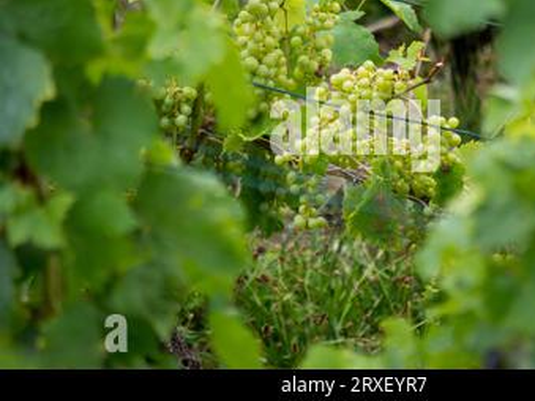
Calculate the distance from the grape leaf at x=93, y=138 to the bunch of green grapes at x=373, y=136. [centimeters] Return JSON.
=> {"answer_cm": 63.5}
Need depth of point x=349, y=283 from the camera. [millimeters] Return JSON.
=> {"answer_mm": 2459}
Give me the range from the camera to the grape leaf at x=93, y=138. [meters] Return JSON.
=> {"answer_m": 1.368}
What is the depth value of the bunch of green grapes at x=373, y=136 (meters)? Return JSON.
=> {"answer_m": 1.969}
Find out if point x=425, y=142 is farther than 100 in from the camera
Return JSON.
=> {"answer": false}
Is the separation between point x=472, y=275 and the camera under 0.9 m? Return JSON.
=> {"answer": false}
